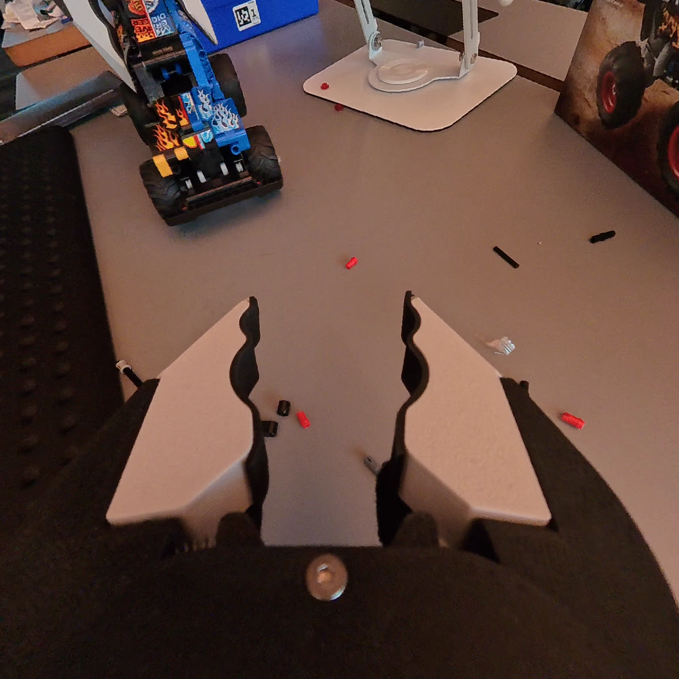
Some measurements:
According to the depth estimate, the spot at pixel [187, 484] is 6cm from the camera.
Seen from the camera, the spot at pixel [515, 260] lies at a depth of 27cm.
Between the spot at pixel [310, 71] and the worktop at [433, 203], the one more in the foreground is the worktop at [433, 203].
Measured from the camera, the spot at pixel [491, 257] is 27cm away.
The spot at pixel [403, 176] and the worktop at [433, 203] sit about 5cm from each other.
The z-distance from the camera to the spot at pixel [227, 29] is 56cm.
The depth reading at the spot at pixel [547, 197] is 29cm.
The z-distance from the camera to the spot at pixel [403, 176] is 33cm.
